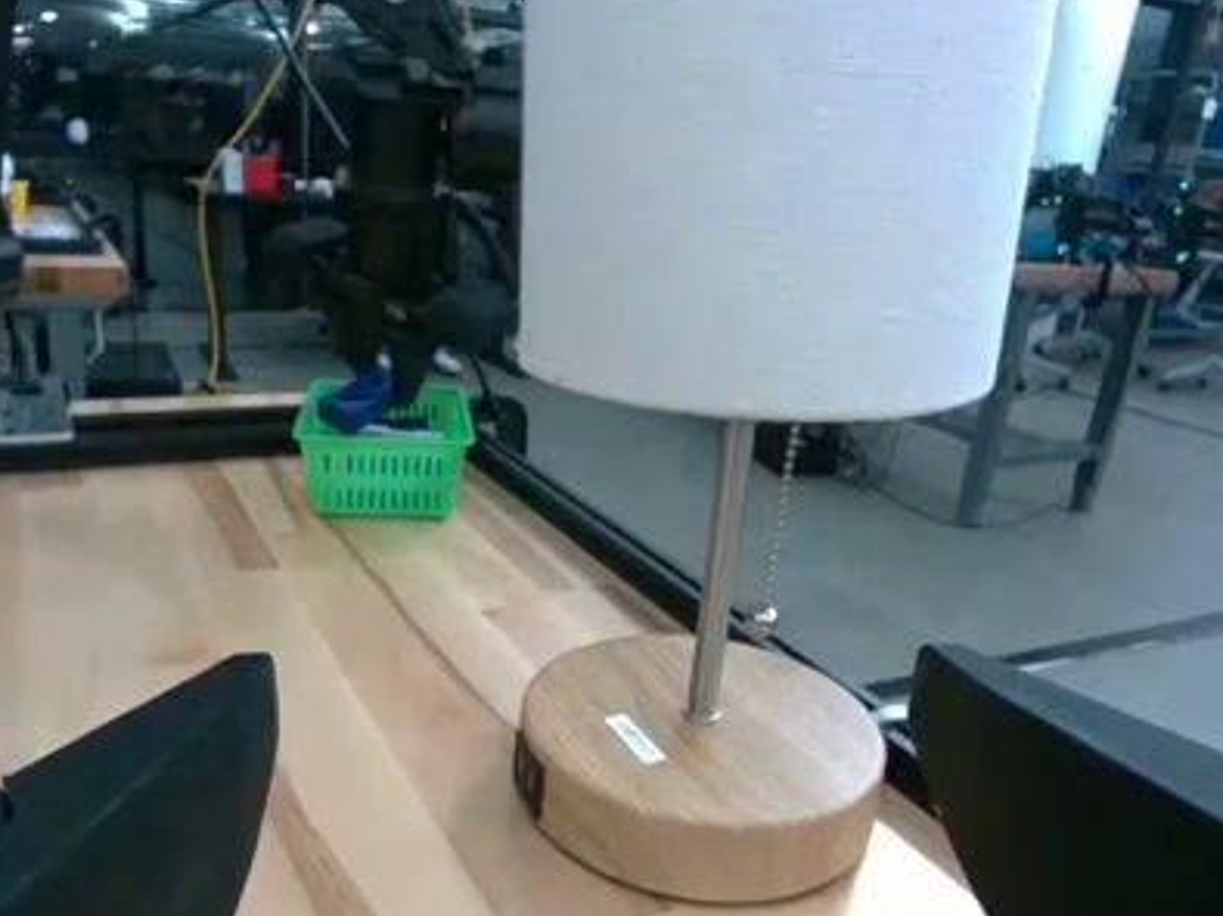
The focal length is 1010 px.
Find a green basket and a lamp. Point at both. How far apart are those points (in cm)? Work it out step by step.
Green basket: at (383, 476), depth ~ 64.2 cm
Lamp: at (783, 125), depth ~ 25.0 cm
Difference across the image ~ 16.5 cm
Depth difference = 64.2 - 25.0 = 39.2 cm
Distance = sqrt(difference across the image**2 + depth difference**2) = sqrt(16.5**2 + 39.2**2) = 42.5 cm
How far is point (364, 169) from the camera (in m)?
0.593
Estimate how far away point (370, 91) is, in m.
0.568
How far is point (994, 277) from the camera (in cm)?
28.6
